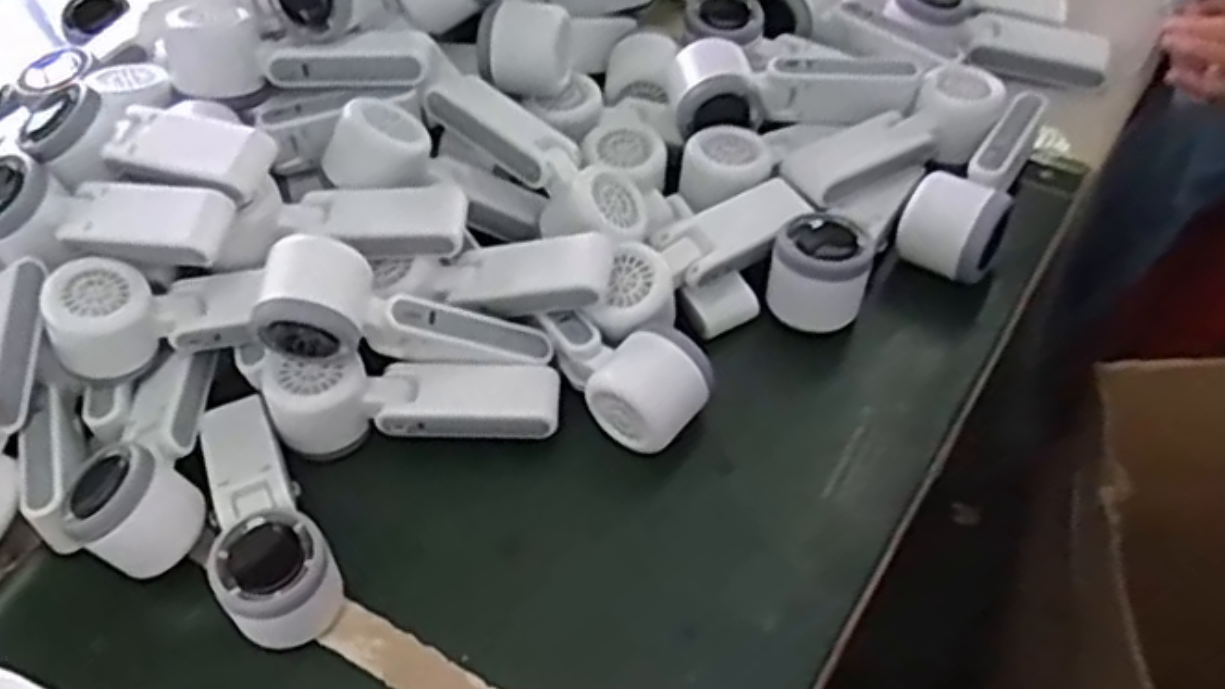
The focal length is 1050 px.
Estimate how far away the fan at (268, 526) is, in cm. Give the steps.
Edges: (205, 412), (314, 642)
Physical span ≈ 13.8 cm
Span in pixels = √((314 − 205)² + (642 − 412)²) = 255 px
Depth = focal length × physical span ÷ span in pixels = 1050 × 13.8 ÷ 255 = 56.8 cm
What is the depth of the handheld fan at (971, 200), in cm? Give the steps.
Edges: (1023, 91), (957, 284)
Physical span ≈ 13.3 cm
Span in pixels = √((1023 − 957)² + (284 − 91)²) = 204 px
Depth = focal length × physical span ÷ span in pixels = 1050 × 13.3 ÷ 204 = 68.5 cm
